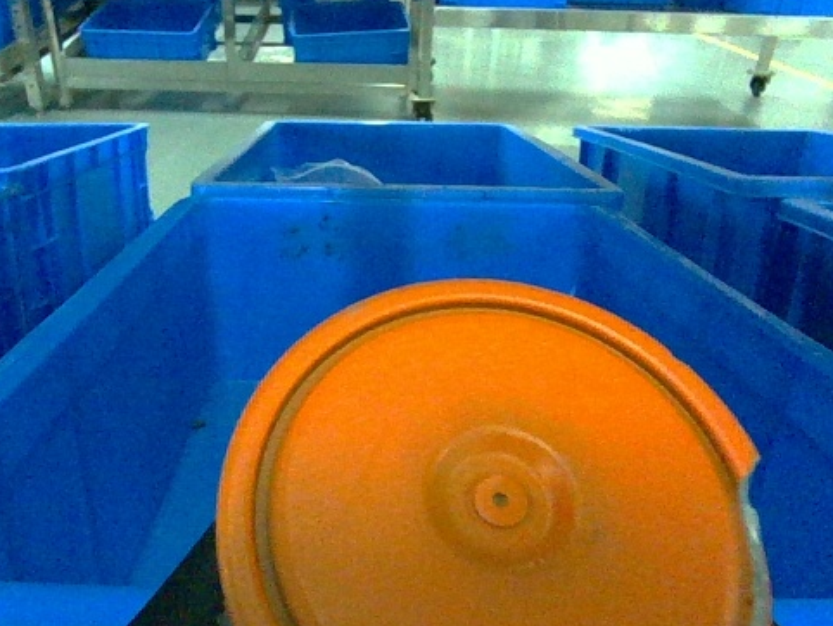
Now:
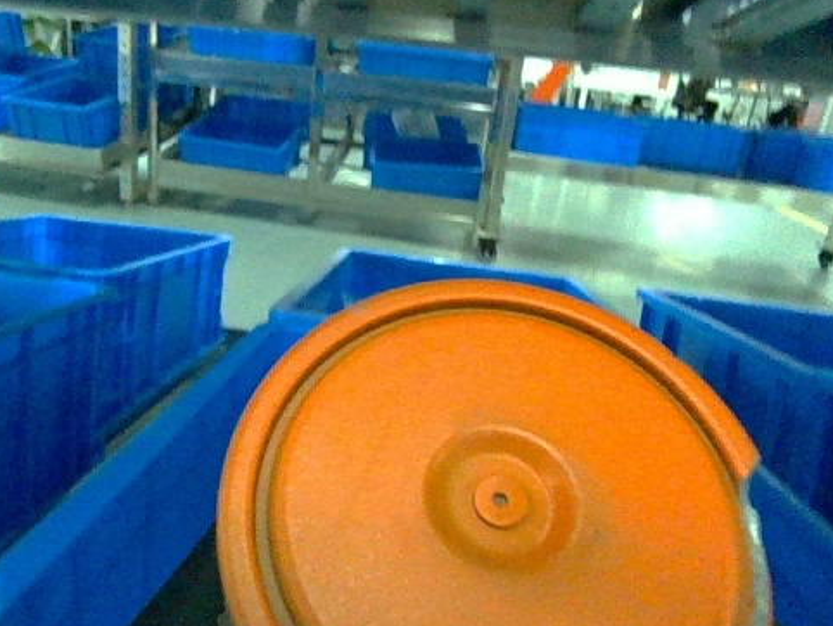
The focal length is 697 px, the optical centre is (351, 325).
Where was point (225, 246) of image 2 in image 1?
[142, 133]
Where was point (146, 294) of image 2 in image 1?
[60, 192]
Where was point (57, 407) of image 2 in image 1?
out of view
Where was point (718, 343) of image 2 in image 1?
[655, 167]
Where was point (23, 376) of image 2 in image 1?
out of view
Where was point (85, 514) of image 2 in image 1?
out of view
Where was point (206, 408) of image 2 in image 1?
[126, 286]
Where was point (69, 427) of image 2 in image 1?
out of view
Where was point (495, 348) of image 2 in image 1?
moved
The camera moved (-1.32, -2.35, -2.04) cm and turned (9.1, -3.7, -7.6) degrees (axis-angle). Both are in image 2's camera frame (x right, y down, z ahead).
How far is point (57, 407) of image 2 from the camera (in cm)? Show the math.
In image 1: out of view, so can't triangulate
Depth ≈ 55.2 cm
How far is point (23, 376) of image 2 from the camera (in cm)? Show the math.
In image 1: out of view, so can't triangulate
Depth ≈ 49.7 cm
